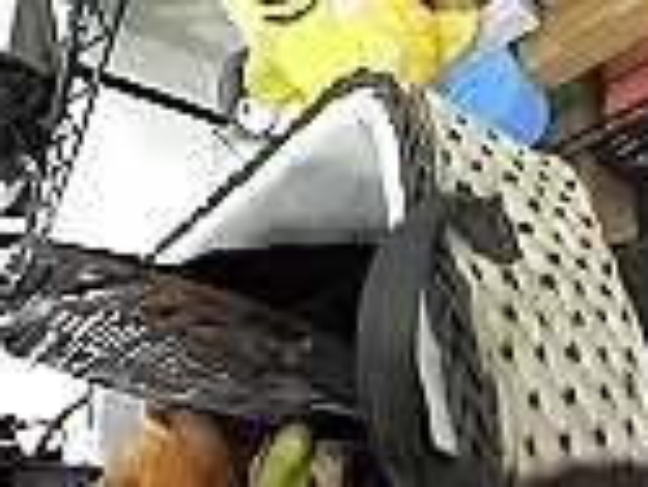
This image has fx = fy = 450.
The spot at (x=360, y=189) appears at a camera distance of 237 millimeters.
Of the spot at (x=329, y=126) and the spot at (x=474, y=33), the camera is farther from the spot at (x=474, y=33).
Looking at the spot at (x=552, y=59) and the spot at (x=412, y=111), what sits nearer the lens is the spot at (x=412, y=111).
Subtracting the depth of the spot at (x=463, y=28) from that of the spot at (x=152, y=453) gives -82 millimeters.
